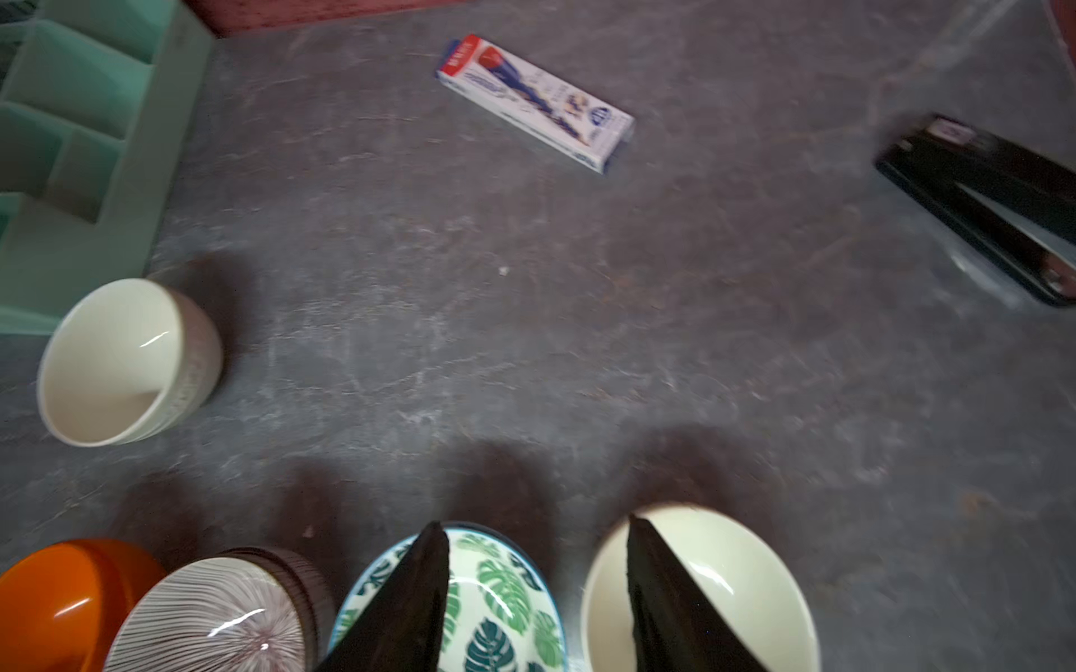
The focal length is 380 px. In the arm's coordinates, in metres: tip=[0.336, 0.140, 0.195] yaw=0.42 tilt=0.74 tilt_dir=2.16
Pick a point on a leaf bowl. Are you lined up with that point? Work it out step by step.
Leaf bowl: at (502, 633)
Going straight down, the gripper lands at: (570, 477)
Gap right in the picture ≈ -0.043 m
Gap up in the picture ≈ -0.086 m
Picture right, in the arm's axes = (cos(yaw), sin(yaw)) = (cos(0.42), sin(0.42)) = (0.913, 0.408)
Picture up, in the arm's axes = (-sin(yaw), cos(yaw)) = (-0.408, 0.913)
Move = gap right × picture right + gap up × picture up = -0.043 × (0.913, 0.408) + (-0.086) × (-0.408, 0.913) = (-0.004, -0.096) m
Target = tip + move = (0.336, 0.140) + (-0.004, -0.096) = (0.332, 0.044) m
Length of the move = √((-0.004)² + (-0.096)²) = 0.096 m
Lined up (within 0.02 m)? 0.096 ≥ 0.02, so no
